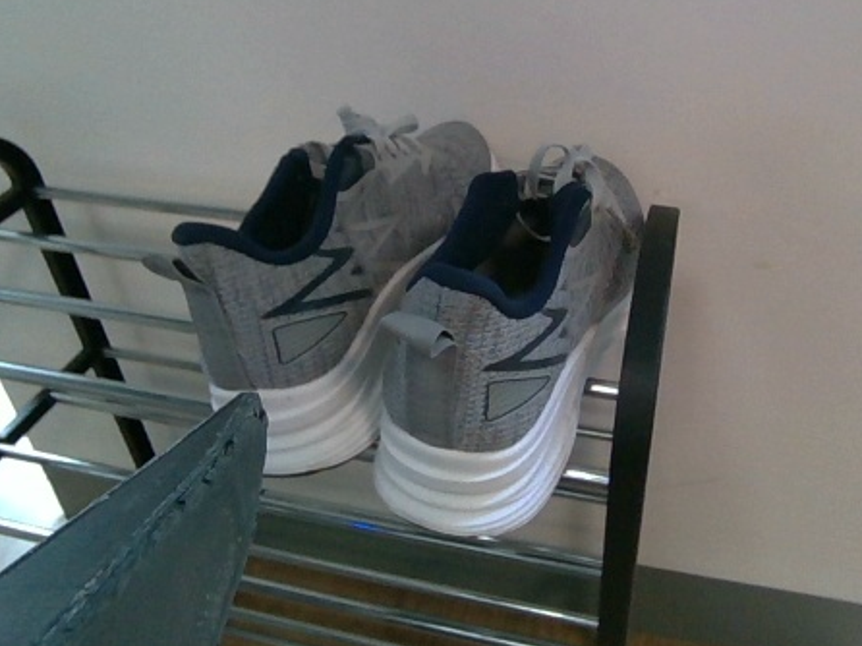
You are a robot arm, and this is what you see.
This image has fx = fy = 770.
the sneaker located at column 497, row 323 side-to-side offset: left 1.8 centimeters
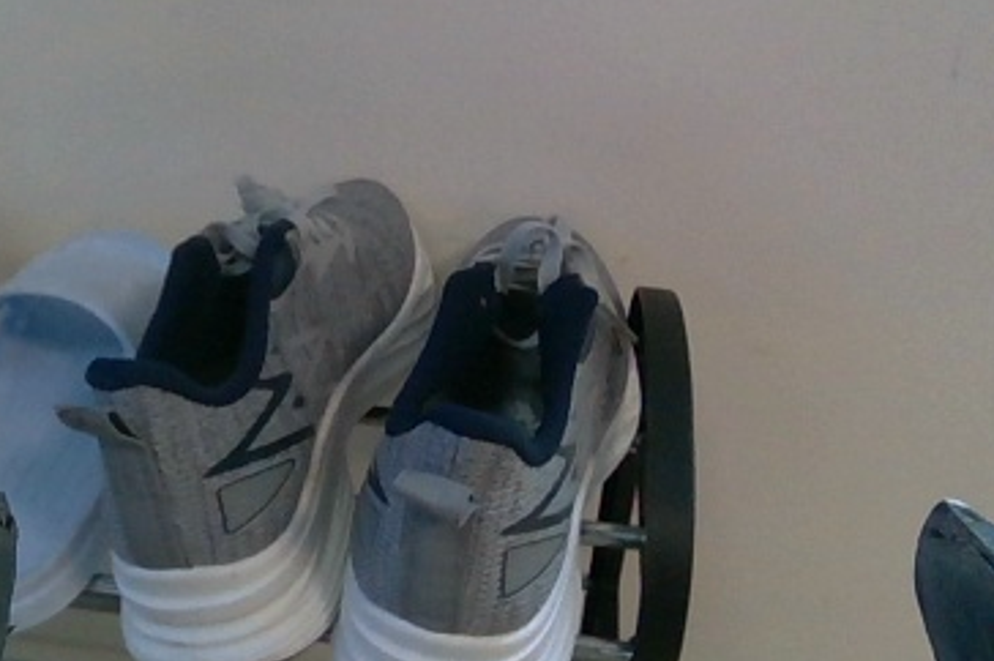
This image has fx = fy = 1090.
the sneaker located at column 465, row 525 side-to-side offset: right 1.7 centimeters
